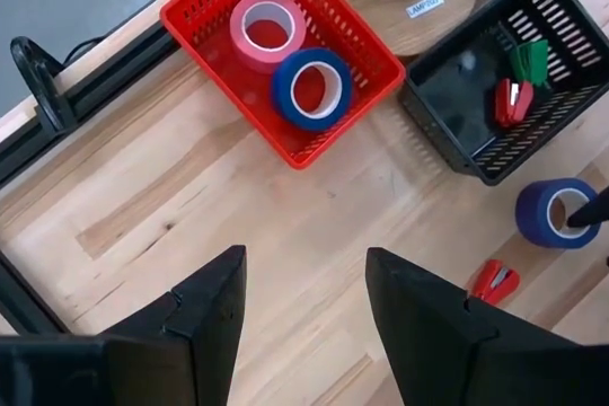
Operator: If you want to line up with the red basket at pixel (196, 18), is it a left or a right move?
Robot: Left
Operator: The blue tape roll at pixel (316, 120), left of the hand or right of it?
Robot: Right
Operator: How far should the end effector advance along its axis to be level with the pink tape roll at pixel (268, 56)?
Robot: 221 mm
Operator: How far ahead of the fingertips is the blue tape roll at pixel (316, 120), measured along the gripper's pointing direction?
Robot: 201 mm
Operator: distance left right from fingers to the black basket at pixel (447, 94)?
Robot: 144 mm to the right
Operator: Would the gripper have to move left or right to meet the pink tape roll at pixel (268, 56)?
Robot: Left
